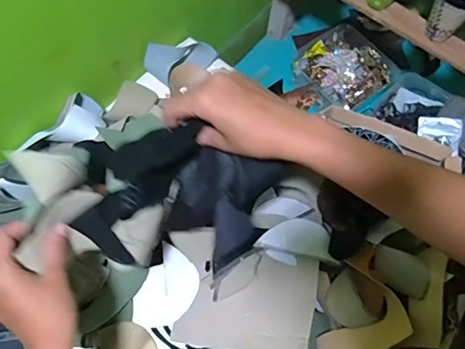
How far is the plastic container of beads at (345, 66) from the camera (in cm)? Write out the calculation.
Endpoints: (310, 40), (368, 99)
True size ~ 15.9 cm
Size in pixels = sqrt((368 - 310)**2 + (99 - 40)**2) = 83 px
Focal length ~ 450 px
Distance = focal length * true size / size in pixels = 450 * 15.9 / 83 = 86.2 cm
